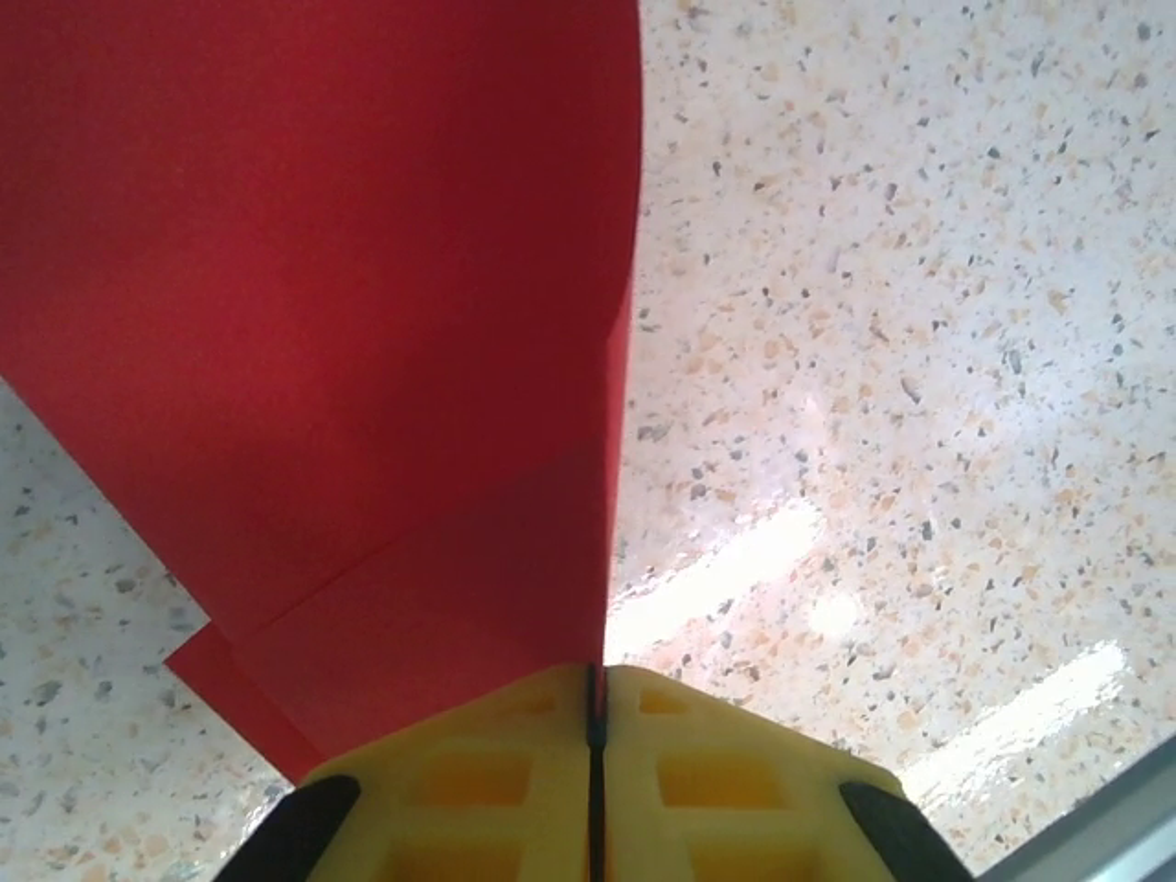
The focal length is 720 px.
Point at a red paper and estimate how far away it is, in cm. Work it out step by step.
Location: (316, 239)
Endpoints: (13, 384), (621, 384)
Size in pixels = 621 - 13 = 608 px
Real size ≈ 9.8 cm
Depth = focal length * real size / size in pixels = 720 * 9.8 / 608 = 11.6 cm
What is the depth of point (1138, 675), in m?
0.17
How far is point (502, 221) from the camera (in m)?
0.12
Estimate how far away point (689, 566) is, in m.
0.14
